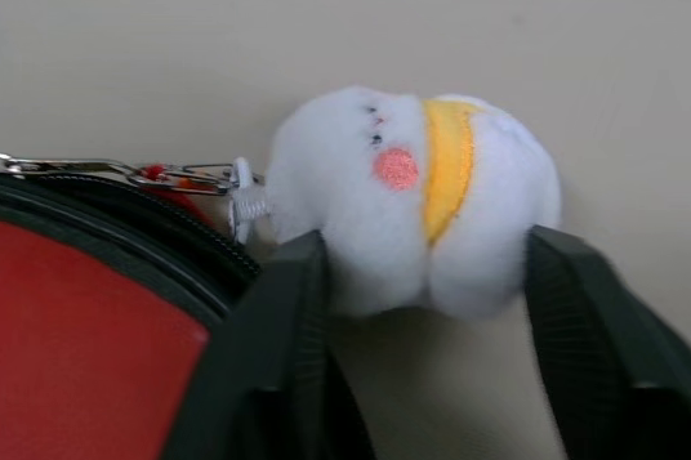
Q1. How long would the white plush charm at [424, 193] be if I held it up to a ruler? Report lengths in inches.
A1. about 2.4 inches

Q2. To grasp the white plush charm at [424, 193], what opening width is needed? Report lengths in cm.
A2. about 4.1 centimeters

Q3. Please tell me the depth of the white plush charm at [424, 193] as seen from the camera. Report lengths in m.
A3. about 0.090 meters

